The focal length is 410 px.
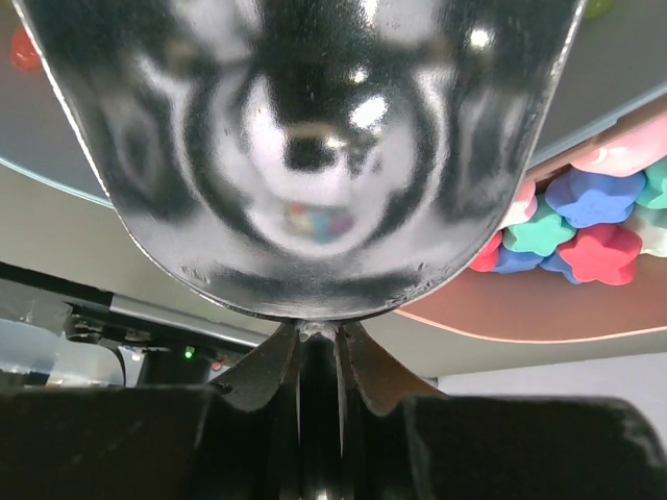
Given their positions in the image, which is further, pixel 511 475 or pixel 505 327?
pixel 505 327

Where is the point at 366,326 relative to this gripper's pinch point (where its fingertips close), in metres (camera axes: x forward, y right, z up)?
(0.153, 0.028, -0.034)

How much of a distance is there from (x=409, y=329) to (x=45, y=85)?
0.263m

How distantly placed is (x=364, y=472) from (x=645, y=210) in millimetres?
121

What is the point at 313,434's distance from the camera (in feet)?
0.253

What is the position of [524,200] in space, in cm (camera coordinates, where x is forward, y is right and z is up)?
(11.4, 5.4, 1.5)

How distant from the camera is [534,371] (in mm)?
375

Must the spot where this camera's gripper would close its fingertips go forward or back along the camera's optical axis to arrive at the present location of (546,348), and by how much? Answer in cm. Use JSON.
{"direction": "forward", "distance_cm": 16.2}

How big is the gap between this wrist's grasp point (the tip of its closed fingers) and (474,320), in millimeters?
57

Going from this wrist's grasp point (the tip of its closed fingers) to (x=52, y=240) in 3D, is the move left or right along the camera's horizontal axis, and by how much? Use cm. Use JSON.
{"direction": "left", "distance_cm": 14.7}

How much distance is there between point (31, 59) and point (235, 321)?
267 millimetres

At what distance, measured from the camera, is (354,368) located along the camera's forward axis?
8.4cm

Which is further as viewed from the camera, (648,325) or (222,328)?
(222,328)

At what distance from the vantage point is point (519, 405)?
3.3 centimetres

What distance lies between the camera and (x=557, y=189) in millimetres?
118

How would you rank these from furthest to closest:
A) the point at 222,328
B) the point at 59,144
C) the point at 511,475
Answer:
1. the point at 222,328
2. the point at 59,144
3. the point at 511,475

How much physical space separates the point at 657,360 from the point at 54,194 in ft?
1.293

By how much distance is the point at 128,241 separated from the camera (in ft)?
0.681

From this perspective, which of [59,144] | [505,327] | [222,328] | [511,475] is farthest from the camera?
[222,328]

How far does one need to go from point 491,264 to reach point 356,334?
2.67 inches

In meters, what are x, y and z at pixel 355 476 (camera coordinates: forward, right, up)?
(0.050, 0.003, -0.028)

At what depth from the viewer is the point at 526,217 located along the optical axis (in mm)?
122

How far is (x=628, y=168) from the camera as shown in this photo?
100 millimetres

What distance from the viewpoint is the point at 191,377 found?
0.362 meters

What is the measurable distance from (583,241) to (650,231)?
0.018 m

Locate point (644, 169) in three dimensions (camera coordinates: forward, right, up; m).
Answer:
(0.106, 0.082, 0.022)

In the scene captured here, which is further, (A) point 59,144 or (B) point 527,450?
(A) point 59,144
